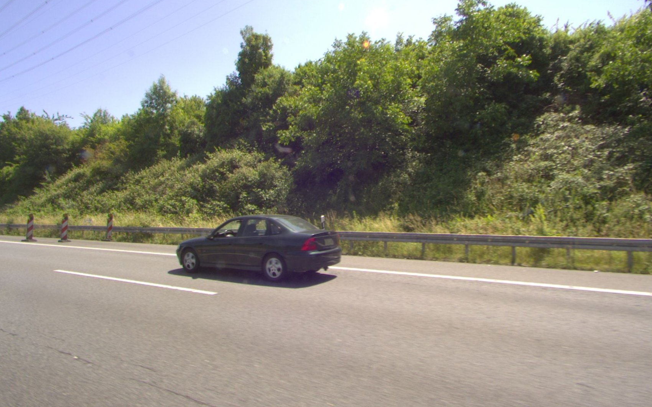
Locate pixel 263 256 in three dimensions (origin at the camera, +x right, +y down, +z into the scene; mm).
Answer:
(-1353, 1113, 8150)

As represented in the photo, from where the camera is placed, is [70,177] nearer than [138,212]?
No

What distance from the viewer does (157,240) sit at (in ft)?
61.3

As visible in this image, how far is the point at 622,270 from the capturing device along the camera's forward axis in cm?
966

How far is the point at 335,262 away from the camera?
7917mm

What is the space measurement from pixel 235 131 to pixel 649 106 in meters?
24.9

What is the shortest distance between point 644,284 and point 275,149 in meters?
20.6

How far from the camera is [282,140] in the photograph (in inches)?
959

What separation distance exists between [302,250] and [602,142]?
1404cm

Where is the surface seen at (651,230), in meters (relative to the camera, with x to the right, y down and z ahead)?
(9.61, 0.78, 11.29)

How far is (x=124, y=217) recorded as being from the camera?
24.6m

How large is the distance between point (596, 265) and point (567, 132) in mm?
8334

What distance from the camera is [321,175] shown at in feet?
67.7

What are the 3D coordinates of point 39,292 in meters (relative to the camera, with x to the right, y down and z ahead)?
(-5.46, 1.64, 7.06)

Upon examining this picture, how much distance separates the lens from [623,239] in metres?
11.7

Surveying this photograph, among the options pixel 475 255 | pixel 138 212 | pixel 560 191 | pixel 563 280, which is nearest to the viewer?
pixel 563 280

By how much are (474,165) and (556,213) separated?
4.63 meters

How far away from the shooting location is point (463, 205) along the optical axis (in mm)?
15280

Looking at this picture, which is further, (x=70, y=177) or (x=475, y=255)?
(x=70, y=177)

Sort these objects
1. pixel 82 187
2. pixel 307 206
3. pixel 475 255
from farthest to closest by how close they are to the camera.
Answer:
pixel 82 187, pixel 307 206, pixel 475 255

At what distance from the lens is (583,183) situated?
13495 millimetres

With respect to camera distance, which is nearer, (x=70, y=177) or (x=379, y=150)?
(x=379, y=150)

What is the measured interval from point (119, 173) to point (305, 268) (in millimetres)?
30802
